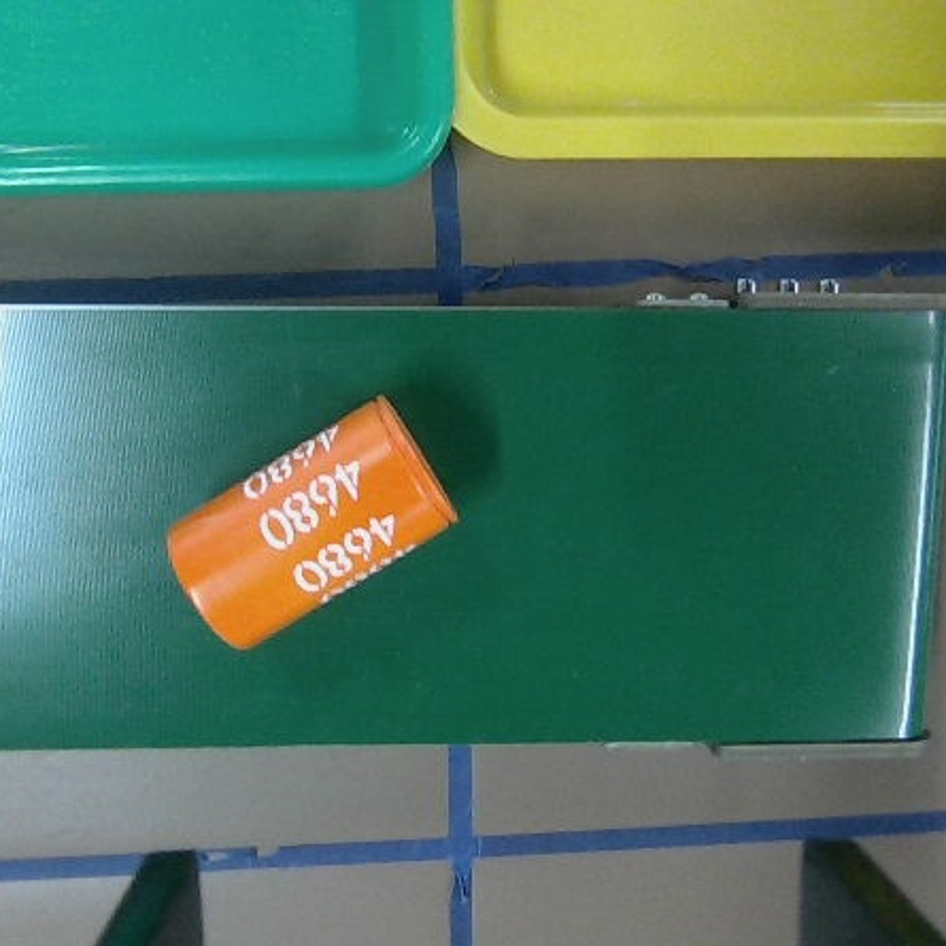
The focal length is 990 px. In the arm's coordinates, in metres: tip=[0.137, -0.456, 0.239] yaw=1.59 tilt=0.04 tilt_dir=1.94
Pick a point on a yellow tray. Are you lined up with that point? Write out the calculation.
Yellow tray: pixel (560, 75)
Going straight down, the gripper lands at: (436, 627)
Gap right in the image ≈ 0.053 m
Gap up in the image ≈ 0.200 m
Image right, in the arm's axes = (cos(yaw), sin(yaw)) = (cos(1.59), sin(1.59)) = (-0.019, 1.000)
Image up, in the arm's axes = (-sin(yaw), cos(yaw)) = (-1.000, -0.019)
Move = gap right * image right + gap up * image up = 0.053 * (-0.019, 1.000) + 0.200 * (-1.000, -0.019) = (-0.201, 0.049) m
New position = tip + move = (0.137, -0.456) + (-0.201, 0.049) = (-0.064, -0.407) m
Distance to move = sqrt((-0.201)^2 + 0.049^2) = 0.207 m
Lined up (within 0.02 m)? 0.207 >= 0.02, so no
